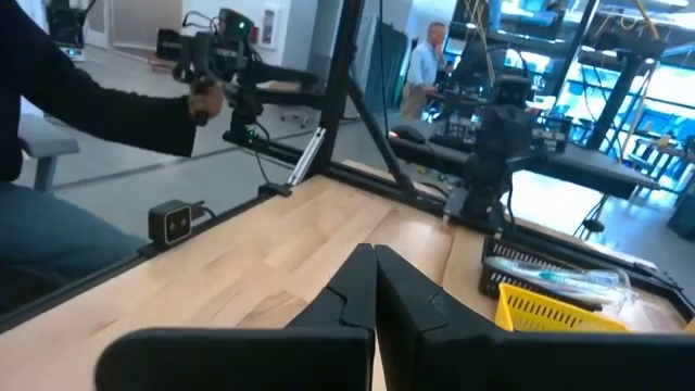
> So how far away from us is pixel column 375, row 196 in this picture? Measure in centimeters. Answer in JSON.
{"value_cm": 78.7}
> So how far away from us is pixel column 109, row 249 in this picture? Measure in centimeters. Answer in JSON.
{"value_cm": 56.0}
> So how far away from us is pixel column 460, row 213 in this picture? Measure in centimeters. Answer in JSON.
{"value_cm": 74.2}
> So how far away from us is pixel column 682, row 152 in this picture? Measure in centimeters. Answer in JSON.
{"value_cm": 333.9}
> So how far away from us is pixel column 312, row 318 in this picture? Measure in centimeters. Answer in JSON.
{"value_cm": 6.2}
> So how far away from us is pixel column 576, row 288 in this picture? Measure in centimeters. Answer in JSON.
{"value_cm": 46.1}
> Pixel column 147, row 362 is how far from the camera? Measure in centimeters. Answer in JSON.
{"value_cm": 3.4}
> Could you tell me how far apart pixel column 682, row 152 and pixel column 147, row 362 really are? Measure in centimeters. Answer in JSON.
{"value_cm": 465.0}
